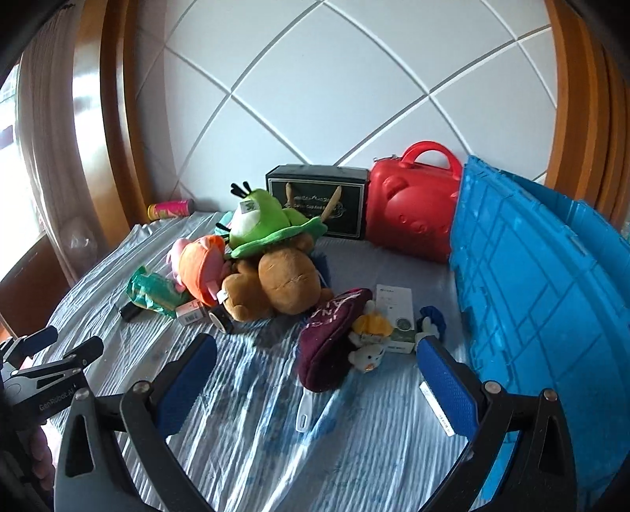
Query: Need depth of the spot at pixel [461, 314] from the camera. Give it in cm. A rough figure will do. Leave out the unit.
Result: 45
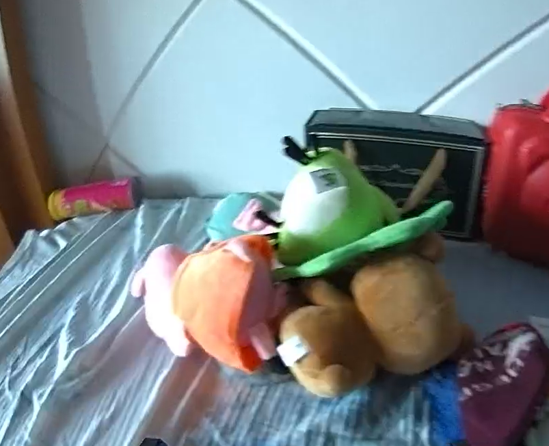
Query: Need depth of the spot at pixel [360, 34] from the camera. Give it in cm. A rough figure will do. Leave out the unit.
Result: 66
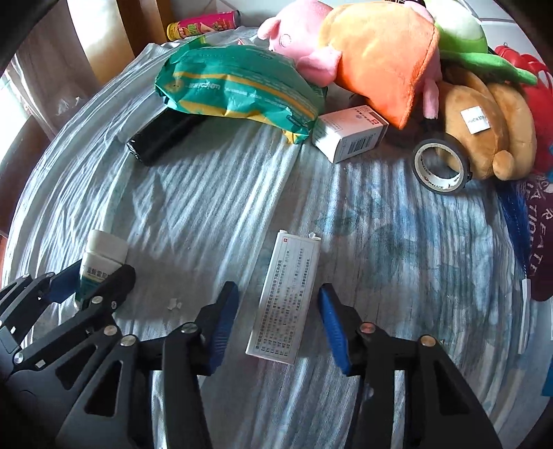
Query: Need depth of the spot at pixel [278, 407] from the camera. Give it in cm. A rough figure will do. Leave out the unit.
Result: 10
